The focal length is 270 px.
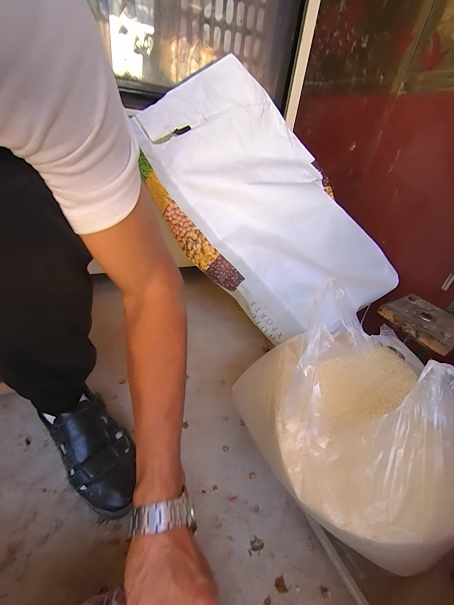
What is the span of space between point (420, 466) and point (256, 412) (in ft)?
0.64

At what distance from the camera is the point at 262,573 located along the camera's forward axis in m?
0.36

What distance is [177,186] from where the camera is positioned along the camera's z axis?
0.59 meters

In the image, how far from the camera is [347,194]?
36.50 inches

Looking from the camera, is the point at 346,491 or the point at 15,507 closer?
the point at 346,491

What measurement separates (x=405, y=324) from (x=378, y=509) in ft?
0.91

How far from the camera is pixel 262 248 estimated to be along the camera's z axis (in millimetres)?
609

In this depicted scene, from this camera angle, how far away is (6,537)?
14.15 inches

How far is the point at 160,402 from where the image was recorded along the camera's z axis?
0.878ft

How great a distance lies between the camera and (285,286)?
595 millimetres

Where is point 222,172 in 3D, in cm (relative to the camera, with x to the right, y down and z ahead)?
(-1.1, -29.8, 61.7)

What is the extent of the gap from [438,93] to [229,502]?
91.5 cm

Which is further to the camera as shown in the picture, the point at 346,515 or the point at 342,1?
the point at 342,1

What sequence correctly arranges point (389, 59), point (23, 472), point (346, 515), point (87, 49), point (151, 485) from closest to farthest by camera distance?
point (87, 49) → point (151, 485) → point (346, 515) → point (23, 472) → point (389, 59)

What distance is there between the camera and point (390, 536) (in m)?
0.25

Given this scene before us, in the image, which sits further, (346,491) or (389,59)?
(389,59)

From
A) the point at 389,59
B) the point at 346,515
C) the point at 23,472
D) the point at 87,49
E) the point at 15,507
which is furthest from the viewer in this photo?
the point at 389,59

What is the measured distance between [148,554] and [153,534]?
0.01 meters

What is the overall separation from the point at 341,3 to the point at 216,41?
390 millimetres

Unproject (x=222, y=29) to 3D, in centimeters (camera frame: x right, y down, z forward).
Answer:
(-1.1, -66.0, 65.1)

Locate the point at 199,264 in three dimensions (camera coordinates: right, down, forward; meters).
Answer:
(-0.063, -0.087, 0.623)

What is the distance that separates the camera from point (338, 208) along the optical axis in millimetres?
642

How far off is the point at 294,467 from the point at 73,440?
0.32 meters
